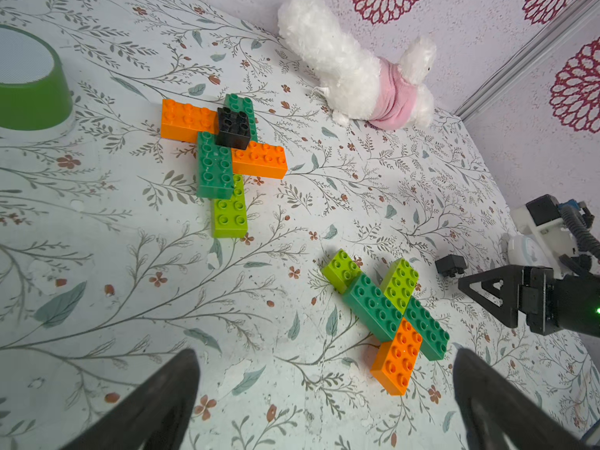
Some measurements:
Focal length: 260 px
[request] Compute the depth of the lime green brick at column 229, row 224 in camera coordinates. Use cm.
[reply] 26.1 centimetres
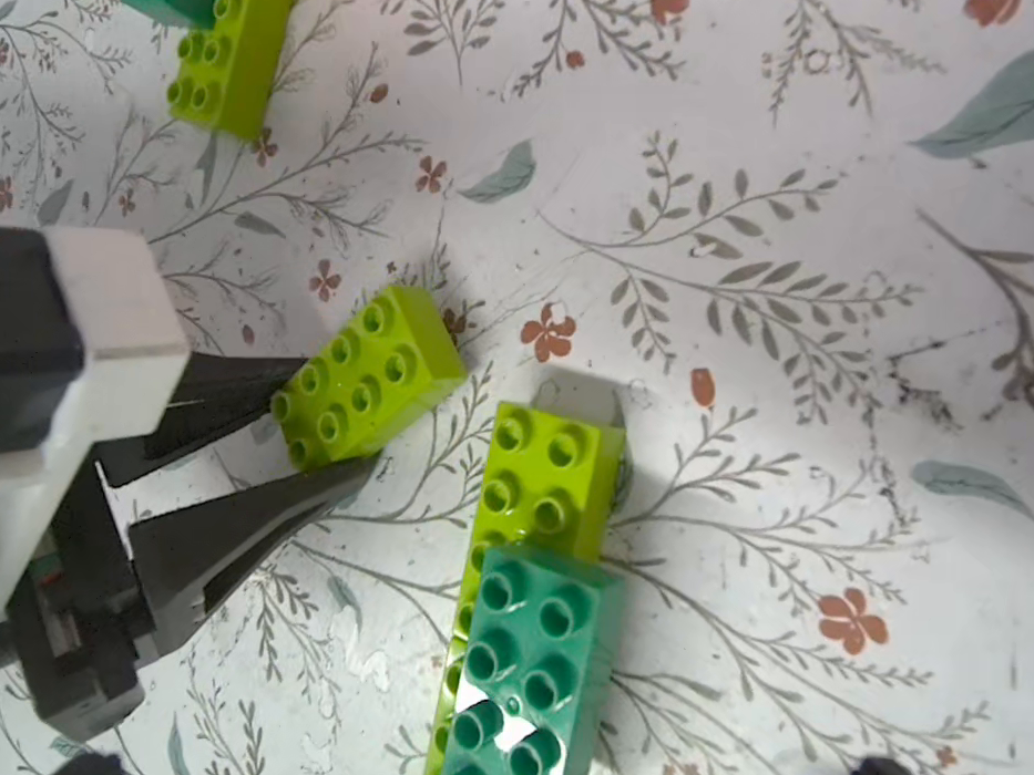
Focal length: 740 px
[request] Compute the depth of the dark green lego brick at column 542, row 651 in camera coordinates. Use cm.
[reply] 17.5 centimetres
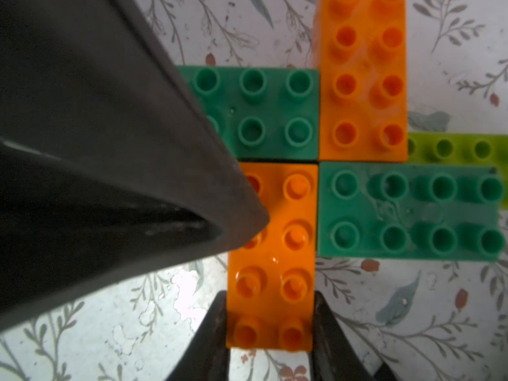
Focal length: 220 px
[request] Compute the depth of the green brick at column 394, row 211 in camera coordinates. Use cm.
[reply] 8.5 centimetres
